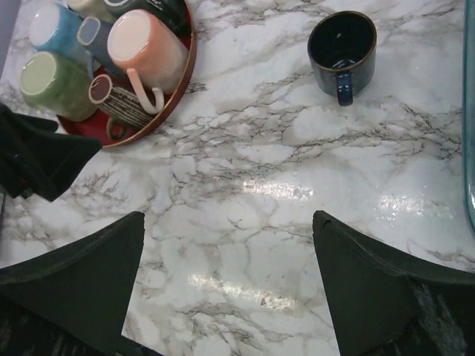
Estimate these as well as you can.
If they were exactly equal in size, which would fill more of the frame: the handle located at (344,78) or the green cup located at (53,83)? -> The handle.
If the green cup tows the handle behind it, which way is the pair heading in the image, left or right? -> Left.
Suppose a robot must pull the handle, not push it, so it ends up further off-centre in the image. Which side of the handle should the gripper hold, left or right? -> Right.
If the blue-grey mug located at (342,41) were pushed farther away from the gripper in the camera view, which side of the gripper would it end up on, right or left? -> Right.
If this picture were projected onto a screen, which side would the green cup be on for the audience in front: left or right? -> Left.
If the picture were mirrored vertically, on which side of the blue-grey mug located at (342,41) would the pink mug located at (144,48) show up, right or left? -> Left.
